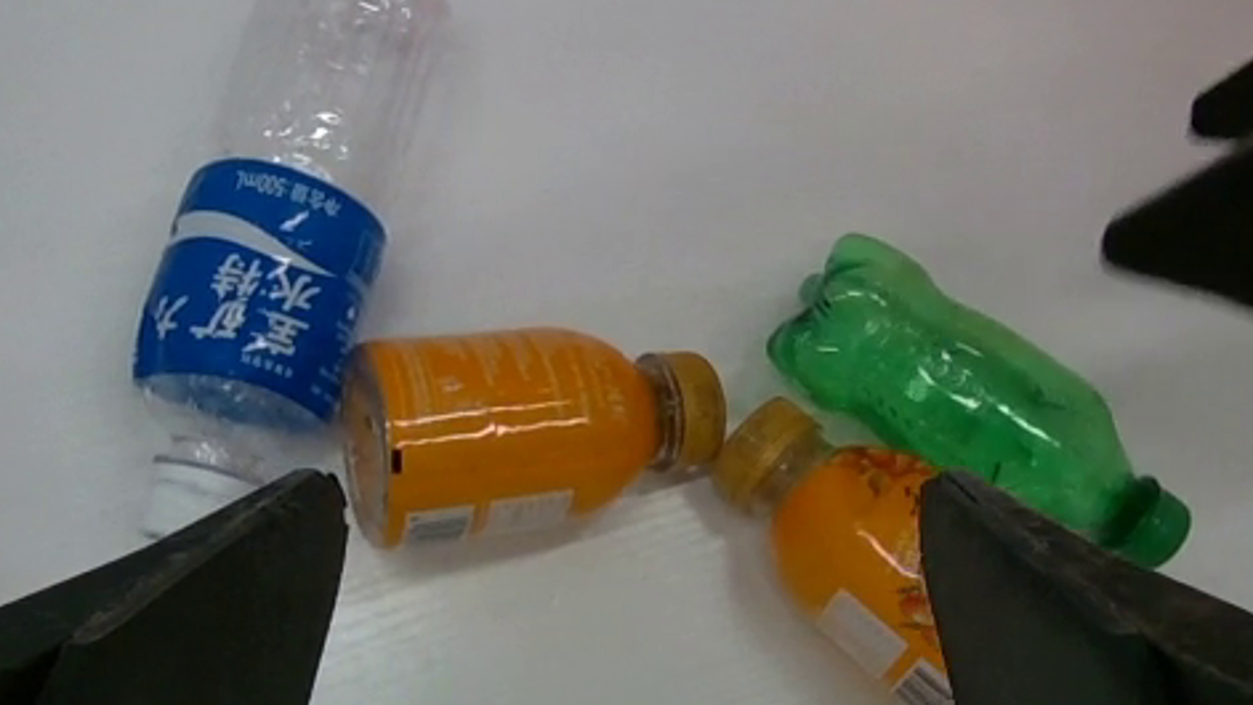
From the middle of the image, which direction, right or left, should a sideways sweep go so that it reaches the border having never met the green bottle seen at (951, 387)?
left

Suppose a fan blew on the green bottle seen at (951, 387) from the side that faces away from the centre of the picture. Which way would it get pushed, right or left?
left

